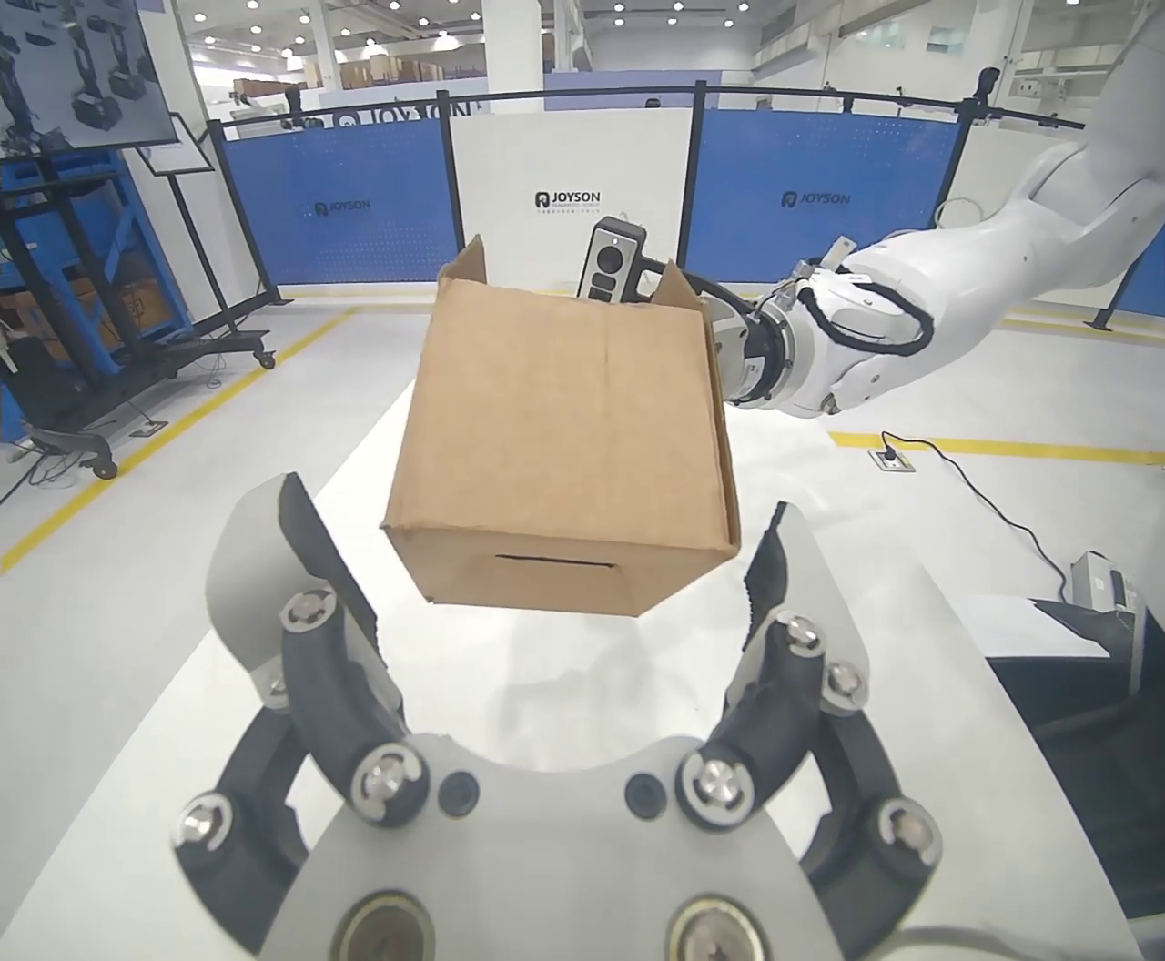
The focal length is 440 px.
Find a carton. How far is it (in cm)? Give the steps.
Position in the image: (563, 439)
Opposite edges: (401, 450), (727, 440)
Span in pixels = √((727 − 401)² + (450 − 440)²) = 326 px
Real span ≈ 7.8 cm
Depth = focal length × real span / span in pixels = 440 × 7.8 / 326 = 10.5 cm
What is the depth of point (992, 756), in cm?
25.7
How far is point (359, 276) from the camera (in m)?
3.111
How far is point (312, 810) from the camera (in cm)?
23.5
